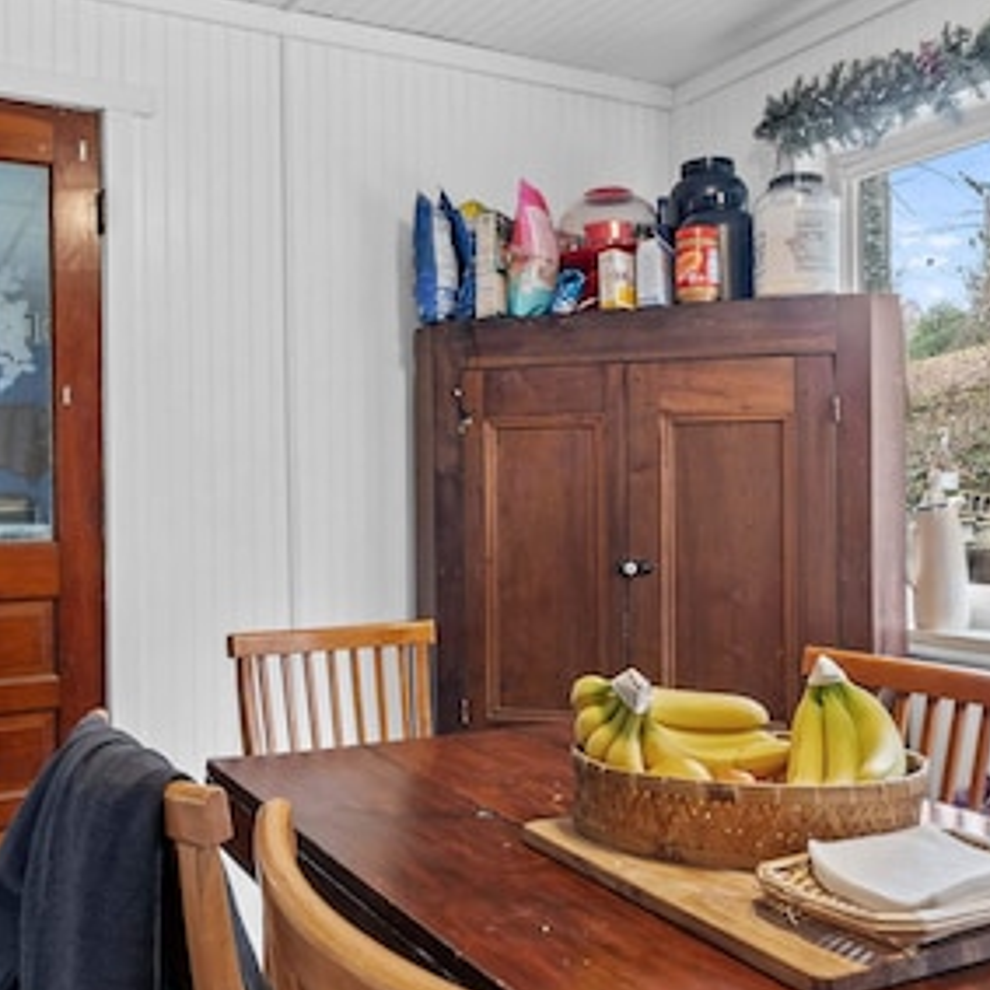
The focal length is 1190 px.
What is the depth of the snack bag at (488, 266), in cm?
319.9
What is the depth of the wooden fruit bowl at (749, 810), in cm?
132.2
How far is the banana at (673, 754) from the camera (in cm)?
143.8
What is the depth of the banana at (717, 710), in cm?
159.6
